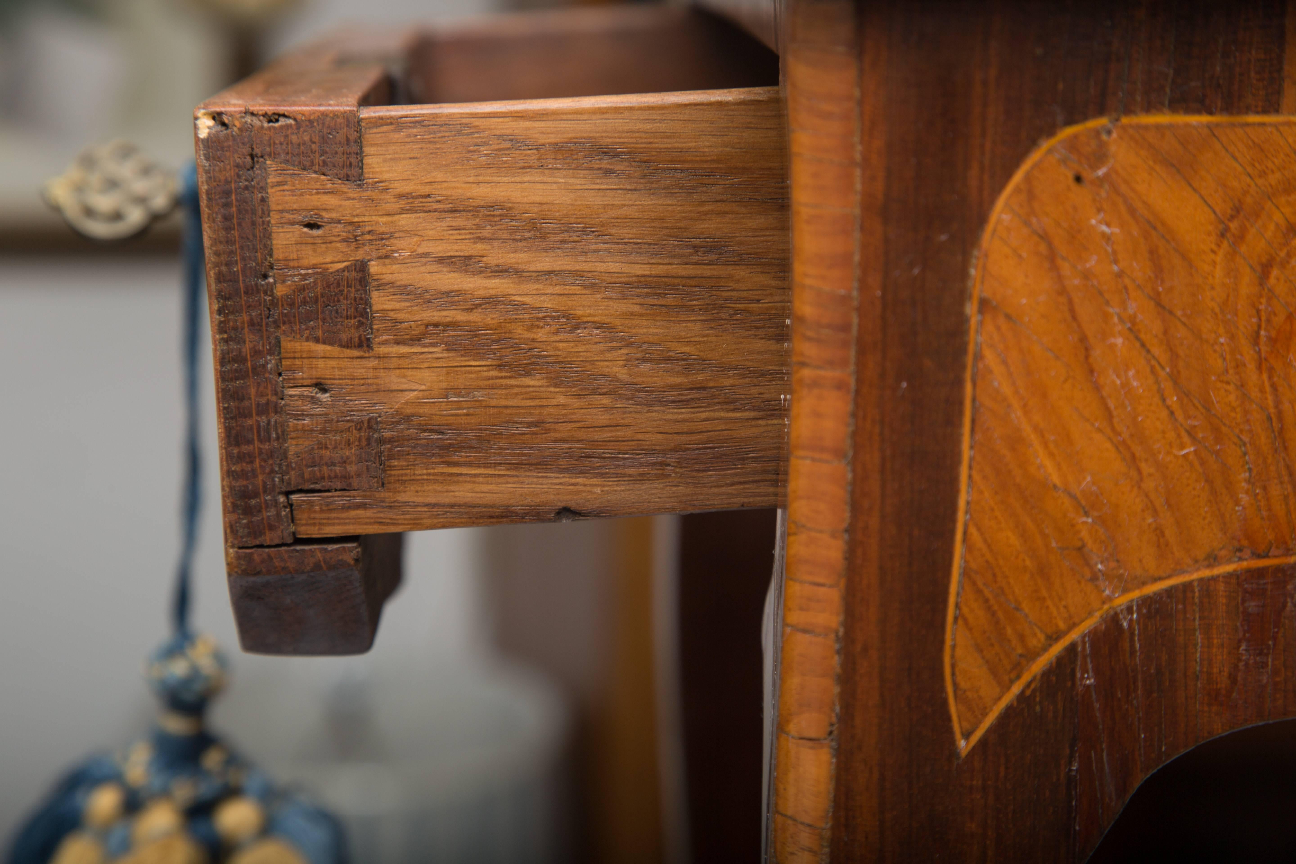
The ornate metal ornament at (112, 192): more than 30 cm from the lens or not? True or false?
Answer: False
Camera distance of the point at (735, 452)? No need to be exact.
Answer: Approximately 18 cm
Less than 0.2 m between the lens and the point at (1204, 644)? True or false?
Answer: True
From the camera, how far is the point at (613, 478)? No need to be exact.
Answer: Approximately 18 cm
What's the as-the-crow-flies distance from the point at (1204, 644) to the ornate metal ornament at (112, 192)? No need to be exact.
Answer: Approximately 21 cm
